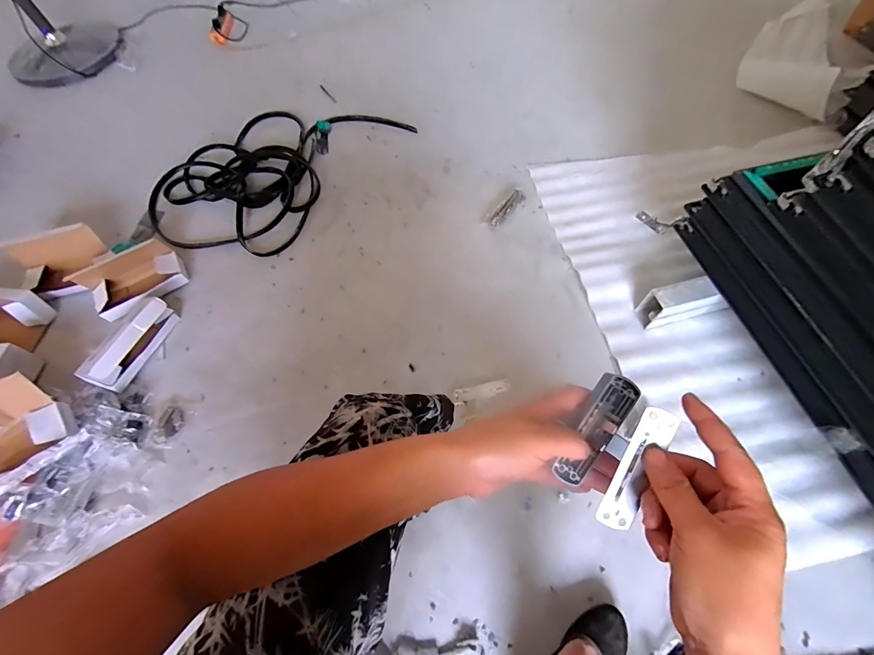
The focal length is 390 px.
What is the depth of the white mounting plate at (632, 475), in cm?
28.6
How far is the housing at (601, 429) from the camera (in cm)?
32.5
